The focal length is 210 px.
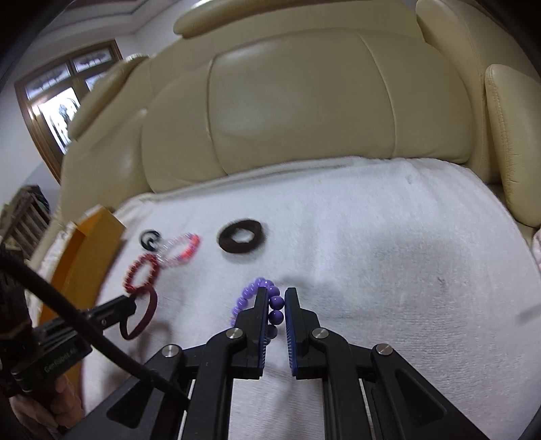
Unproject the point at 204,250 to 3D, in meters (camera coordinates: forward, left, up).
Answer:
(0.223, 0.078, -0.013)

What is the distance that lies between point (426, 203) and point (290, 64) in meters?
0.269

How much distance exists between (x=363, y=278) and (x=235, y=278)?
0.112 metres

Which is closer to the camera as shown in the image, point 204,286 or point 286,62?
point 204,286

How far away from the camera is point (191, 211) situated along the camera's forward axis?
29.2 cm

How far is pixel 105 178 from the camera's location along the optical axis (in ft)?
1.399

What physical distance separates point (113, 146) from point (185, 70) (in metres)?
0.291

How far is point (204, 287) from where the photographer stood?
0.189 meters

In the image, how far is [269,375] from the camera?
125mm

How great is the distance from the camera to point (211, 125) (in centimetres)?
28.7

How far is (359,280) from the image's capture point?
5.99 inches

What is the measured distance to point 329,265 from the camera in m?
0.170

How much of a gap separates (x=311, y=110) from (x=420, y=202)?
18.8 centimetres

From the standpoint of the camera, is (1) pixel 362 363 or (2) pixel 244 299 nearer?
(1) pixel 362 363

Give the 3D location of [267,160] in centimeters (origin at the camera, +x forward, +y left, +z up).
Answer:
(29.4, 1.1, 11.7)

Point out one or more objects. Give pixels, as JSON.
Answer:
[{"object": "purple bead bracelet", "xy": [252, 293]}]

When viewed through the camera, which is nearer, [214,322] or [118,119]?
[214,322]

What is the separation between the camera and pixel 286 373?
123mm
